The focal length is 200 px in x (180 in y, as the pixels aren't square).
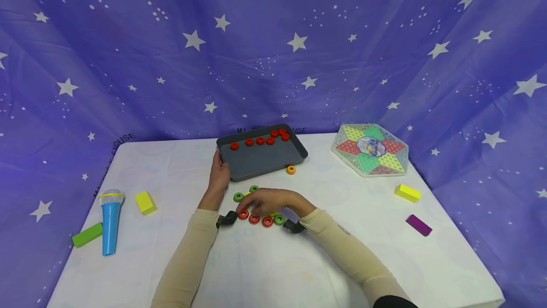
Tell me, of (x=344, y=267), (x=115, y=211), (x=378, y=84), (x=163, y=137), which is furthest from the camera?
(x=163, y=137)

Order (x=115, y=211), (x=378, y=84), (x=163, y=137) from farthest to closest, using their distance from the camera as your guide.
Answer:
(x=163, y=137) → (x=378, y=84) → (x=115, y=211)

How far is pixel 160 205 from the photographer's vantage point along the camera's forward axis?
531 mm

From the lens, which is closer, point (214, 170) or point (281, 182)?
point (214, 170)

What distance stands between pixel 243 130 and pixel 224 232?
1.316 ft

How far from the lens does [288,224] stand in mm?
474

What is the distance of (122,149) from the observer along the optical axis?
2.099 ft

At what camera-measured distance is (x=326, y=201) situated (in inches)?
22.65

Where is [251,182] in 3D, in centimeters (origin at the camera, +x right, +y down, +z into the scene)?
(-6.4, 9.7, 59.7)

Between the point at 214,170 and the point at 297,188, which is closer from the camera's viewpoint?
the point at 214,170

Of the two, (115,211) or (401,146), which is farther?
(401,146)

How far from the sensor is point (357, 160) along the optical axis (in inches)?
26.61

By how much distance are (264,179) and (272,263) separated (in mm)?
252

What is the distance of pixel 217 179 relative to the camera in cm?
50.4

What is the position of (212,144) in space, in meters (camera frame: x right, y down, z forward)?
(-0.212, -0.039, 0.681)

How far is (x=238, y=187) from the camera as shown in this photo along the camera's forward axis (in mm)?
584

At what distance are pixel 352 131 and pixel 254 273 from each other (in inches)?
24.05

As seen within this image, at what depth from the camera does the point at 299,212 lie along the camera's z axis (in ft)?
1.469

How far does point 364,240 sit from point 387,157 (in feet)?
1.096

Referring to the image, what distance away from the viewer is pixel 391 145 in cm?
72.6

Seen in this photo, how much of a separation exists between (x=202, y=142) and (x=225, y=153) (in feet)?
0.333

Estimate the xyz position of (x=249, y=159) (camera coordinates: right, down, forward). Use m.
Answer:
(-0.078, 0.018, 0.648)

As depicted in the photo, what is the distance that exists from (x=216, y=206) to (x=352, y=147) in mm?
510
